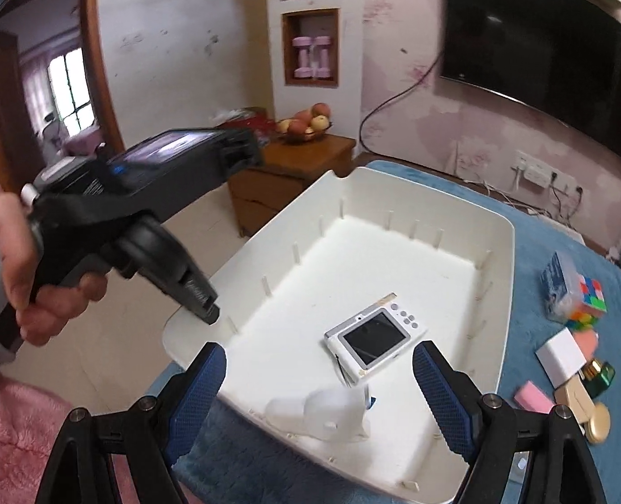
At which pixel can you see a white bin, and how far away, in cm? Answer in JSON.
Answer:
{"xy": [505, 307], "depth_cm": 19.6}

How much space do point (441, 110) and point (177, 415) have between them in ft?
4.30

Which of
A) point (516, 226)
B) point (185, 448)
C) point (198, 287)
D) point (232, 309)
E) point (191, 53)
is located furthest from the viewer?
point (191, 53)

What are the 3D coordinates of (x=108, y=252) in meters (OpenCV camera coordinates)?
(-0.090, -0.001, 0.098)

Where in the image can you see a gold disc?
[594, 422]

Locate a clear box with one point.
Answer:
(577,297)

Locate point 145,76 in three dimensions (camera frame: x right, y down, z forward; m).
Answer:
(-1.220, -1.313, 1.450)

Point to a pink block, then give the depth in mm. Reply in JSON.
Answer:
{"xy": [531, 396], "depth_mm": 179}

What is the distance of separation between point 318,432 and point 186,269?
0.17 meters

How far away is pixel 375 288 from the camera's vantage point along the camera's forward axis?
320 millimetres

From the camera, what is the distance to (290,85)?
118.8 centimetres

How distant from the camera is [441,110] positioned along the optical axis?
3.283ft

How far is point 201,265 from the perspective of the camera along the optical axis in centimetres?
133.2

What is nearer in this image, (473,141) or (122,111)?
(473,141)

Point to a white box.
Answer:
(560,357)

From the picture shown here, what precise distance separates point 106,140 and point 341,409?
2.24 metres

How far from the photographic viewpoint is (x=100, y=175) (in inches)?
3.27

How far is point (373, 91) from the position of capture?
1113 mm

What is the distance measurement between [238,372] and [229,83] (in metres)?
2.62

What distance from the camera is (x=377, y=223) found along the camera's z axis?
39.5 cm

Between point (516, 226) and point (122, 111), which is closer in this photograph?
point (516, 226)

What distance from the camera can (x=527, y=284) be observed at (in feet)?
1.01
